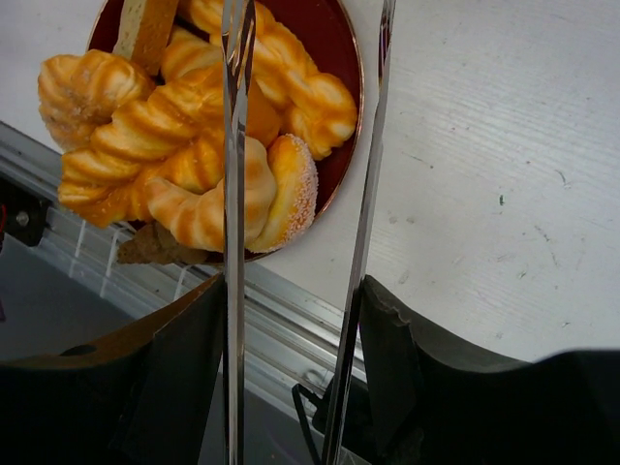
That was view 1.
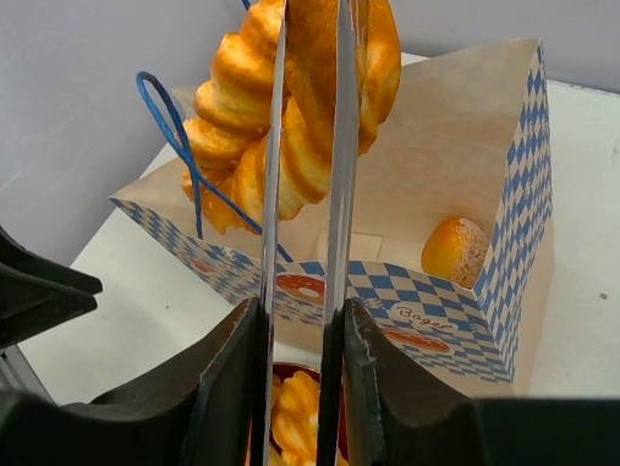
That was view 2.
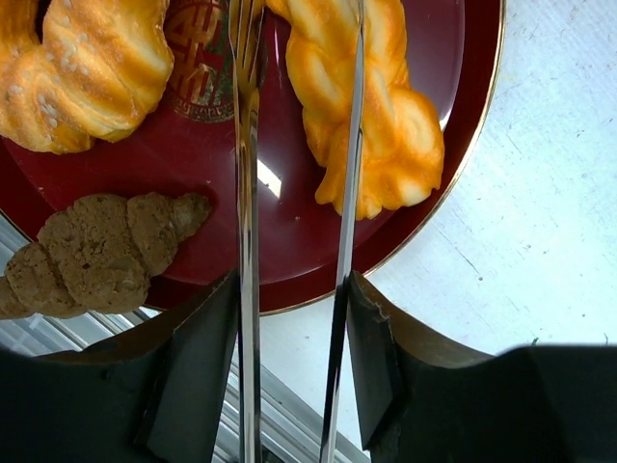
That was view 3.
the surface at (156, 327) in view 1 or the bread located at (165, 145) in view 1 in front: the surface at (156, 327) in view 1
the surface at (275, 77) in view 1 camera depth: 32.3 centimeters
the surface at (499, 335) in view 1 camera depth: 32.3 centimeters
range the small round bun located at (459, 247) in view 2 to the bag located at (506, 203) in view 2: 18.6 centimeters
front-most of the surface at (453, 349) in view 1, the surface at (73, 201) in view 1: the surface at (453, 349) in view 1
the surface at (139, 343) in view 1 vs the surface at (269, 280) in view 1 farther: the surface at (269, 280) in view 1
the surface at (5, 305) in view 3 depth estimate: 18.5 centimeters
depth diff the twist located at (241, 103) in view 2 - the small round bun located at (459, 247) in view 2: -18.7 centimeters
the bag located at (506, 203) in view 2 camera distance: 24.1 centimeters
